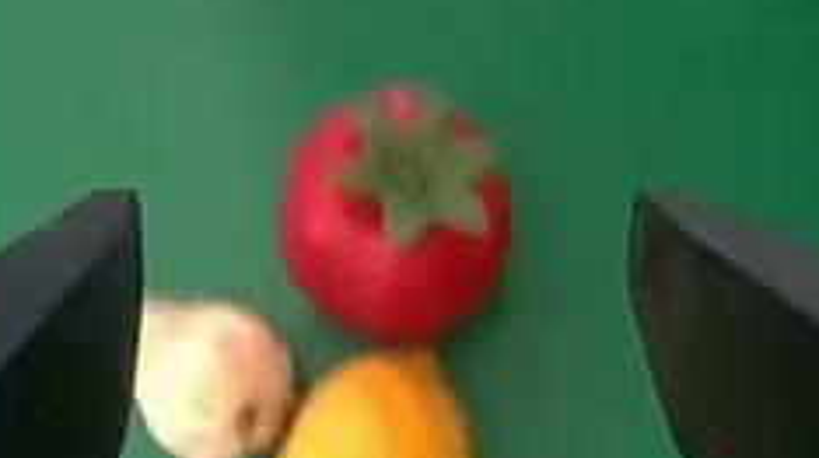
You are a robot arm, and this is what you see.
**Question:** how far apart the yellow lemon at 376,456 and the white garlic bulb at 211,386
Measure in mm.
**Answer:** 49 millimetres

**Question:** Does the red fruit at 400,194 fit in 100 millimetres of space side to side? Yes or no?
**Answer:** yes

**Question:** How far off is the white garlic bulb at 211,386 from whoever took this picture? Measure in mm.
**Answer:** 306 millimetres

